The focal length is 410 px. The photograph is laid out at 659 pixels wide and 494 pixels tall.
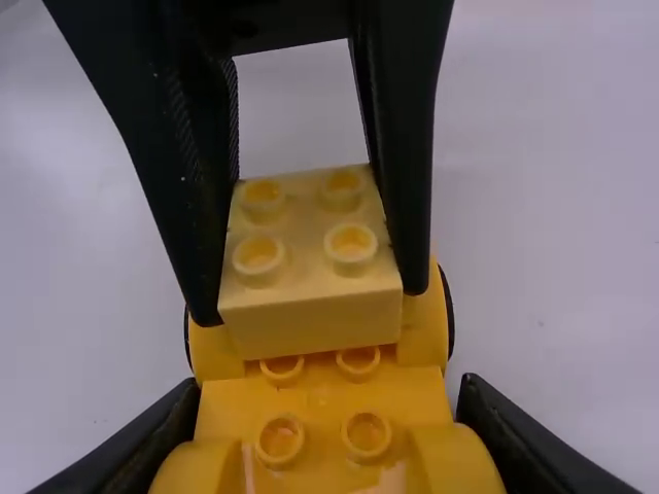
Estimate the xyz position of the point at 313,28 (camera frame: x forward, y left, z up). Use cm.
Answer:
(11.1, 0.5, 6.2)

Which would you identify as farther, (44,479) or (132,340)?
(132,340)

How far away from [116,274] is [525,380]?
12.8cm

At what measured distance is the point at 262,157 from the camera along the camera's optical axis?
0.17 metres

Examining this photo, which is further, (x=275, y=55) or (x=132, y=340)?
(x=275, y=55)

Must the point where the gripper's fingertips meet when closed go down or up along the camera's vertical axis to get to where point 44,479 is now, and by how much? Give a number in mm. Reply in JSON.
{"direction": "down", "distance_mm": 18}

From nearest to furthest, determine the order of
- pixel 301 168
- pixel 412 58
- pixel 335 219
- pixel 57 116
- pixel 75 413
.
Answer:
pixel 412 58 → pixel 335 219 → pixel 75 413 → pixel 301 168 → pixel 57 116

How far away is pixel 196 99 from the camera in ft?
0.30

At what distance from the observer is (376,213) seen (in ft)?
0.27

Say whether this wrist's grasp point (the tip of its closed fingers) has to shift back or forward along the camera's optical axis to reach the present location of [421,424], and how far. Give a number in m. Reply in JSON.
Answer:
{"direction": "back", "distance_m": 0.019}

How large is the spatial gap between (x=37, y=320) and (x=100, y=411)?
0.04 metres

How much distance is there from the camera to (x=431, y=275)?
8.6cm

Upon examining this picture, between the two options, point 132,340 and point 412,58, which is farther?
point 132,340

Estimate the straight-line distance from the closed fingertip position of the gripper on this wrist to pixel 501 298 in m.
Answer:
0.06

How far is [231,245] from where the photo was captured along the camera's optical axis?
7.8cm

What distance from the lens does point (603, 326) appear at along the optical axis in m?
0.11

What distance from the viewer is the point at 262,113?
19.8 cm

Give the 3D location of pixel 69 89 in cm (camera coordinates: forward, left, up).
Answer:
(22.8, 14.9, 9.3)

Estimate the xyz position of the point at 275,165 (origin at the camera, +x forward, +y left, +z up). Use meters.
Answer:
(0.169, 0.023, 0.036)

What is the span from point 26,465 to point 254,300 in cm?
7.7

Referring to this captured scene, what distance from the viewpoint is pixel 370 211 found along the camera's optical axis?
83 millimetres

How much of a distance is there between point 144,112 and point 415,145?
4.3 cm

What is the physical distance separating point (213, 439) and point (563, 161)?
0.527ft

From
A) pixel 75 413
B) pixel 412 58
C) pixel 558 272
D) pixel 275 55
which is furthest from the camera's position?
pixel 275 55

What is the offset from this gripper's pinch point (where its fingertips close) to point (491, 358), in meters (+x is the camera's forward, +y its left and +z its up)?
(0.012, -0.042, 0.006)

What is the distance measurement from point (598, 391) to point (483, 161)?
0.10m

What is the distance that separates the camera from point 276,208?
0.08 m
